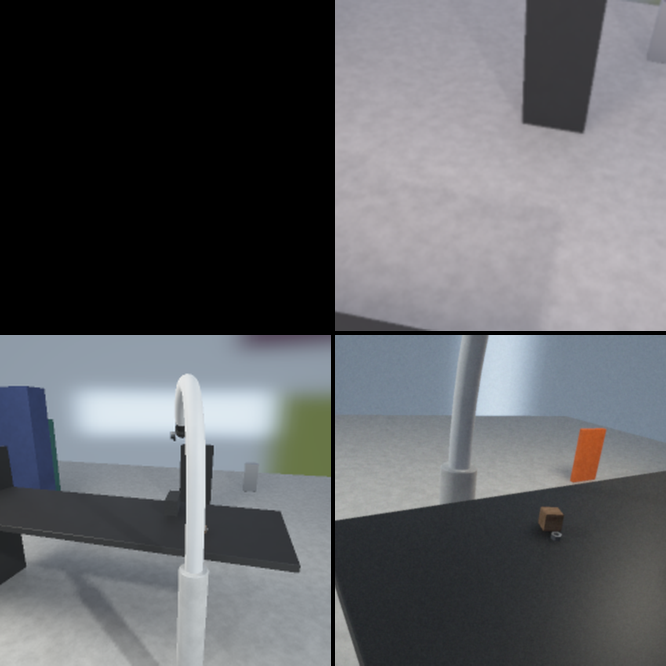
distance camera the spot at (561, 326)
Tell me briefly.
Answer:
3.7 feet or so.
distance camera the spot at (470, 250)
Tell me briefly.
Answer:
4.5 feet or so.
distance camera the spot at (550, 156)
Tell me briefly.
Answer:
6.0 feet or so.
